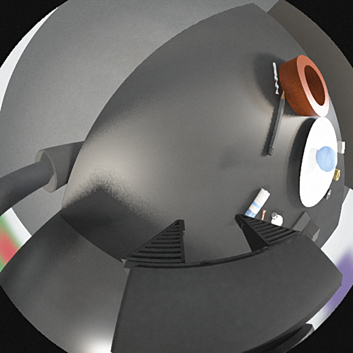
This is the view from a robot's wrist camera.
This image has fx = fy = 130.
### So is pixel (118, 132) further from the camera than 40 cm, would you say?
no

### Which is the more faraway one, the plate at (312, 169) or the block at (309, 229)?
It would be the block.

### how much further is pixel (120, 227) than the pencil at (277, 125) from the cam
I need it in centimeters.
My estimate is 6.5 cm.

### distance from camera to the bulb at (277, 218) (centimeters)?
Looks like 19.1 cm.

### Does the battery at (257, 203) appear deeper in the image than pixel (202, 91)?
yes

